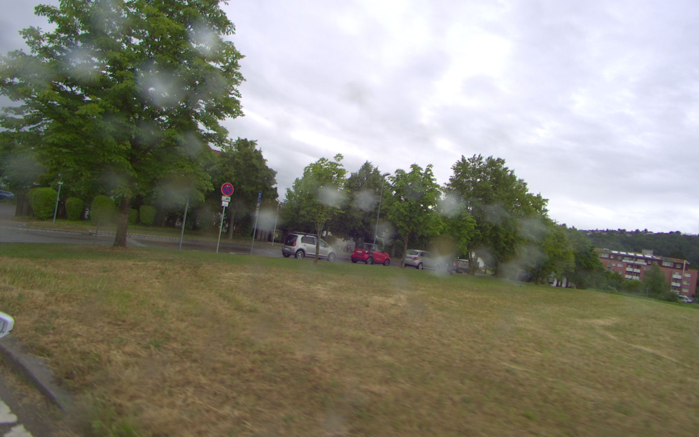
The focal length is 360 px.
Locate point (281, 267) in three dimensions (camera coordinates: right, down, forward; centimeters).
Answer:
(-263, 143, 1366)

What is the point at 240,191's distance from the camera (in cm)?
2484

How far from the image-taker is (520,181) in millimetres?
33953

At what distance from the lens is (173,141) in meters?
11.8

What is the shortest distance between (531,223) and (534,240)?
1844 millimetres

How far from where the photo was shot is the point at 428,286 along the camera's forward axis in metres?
15.0

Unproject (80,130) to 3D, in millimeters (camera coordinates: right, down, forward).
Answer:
(-8643, -3018, 11465)

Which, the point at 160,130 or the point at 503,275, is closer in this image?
the point at 160,130

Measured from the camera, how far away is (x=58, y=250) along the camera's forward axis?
10871mm

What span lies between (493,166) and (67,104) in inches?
1188

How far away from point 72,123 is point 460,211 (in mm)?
24676

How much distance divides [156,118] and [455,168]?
24.9 metres

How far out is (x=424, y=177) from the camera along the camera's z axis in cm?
2455

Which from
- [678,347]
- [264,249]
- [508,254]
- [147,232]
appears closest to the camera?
[678,347]

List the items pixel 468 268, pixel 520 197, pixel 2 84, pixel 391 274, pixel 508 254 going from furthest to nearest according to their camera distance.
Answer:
pixel 468 268, pixel 520 197, pixel 508 254, pixel 391 274, pixel 2 84

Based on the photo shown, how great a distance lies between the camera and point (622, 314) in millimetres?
14631

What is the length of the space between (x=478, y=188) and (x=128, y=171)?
2703 cm

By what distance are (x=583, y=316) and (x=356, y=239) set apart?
32050mm

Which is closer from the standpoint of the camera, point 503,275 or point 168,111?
point 168,111

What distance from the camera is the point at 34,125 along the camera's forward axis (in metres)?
10.5

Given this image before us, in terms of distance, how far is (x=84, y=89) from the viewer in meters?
10.5

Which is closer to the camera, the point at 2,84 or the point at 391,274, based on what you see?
the point at 2,84

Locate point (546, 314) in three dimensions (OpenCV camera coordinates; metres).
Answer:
(6.22, 2.64, 11.42)
